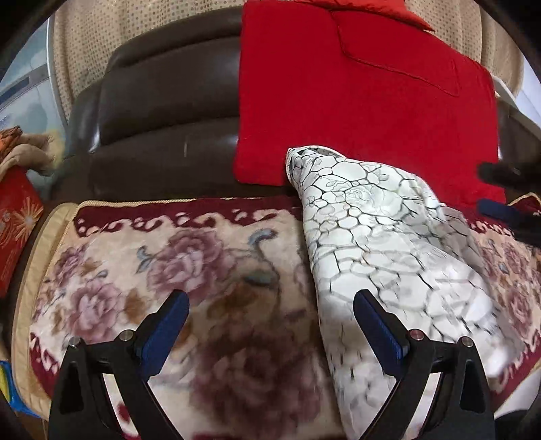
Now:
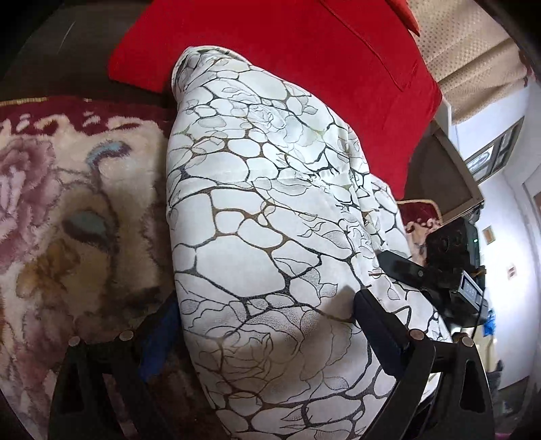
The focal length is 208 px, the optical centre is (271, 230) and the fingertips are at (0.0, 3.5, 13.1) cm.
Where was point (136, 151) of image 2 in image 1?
[280, 233]
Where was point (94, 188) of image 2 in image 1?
[259, 258]
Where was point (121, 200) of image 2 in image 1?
[278, 263]
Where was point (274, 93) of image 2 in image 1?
[357, 175]
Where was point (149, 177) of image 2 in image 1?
[294, 248]
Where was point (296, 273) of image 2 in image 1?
[385, 286]
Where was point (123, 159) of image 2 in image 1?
[274, 239]
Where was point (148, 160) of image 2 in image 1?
[291, 237]
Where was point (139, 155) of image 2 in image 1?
[283, 235]
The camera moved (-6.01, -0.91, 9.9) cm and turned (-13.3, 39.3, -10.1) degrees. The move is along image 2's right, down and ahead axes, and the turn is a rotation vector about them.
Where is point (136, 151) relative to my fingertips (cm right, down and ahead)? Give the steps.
Match in image 1: (280, 233)
Lens distortion: too large to triangulate
Depth ~ 15.2 cm
Right of the camera ~ -12.4 cm
Down from the camera ~ -7.2 cm
Offset = (right, down, depth) - fingertips = (-12.4, -7.2, 15.2) - (0.0, 3.5, 13.1) = (-12.4, -10.7, 2.1) cm
Between the fingers? no
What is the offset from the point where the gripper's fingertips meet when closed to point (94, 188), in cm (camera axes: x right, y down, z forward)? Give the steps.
Match in image 1: (259, 258)
Lens distortion: too large to triangulate
Depth ~ 11.4 cm
Right of the camera ~ -13.6 cm
Down from the camera ~ -3.2 cm
Offset = (right, down, depth) - fingertips = (-13.6, -3.2, 11.4) - (0.0, 3.5, 13.1) = (-13.6, -6.7, -1.7) cm
Between the fingers? no
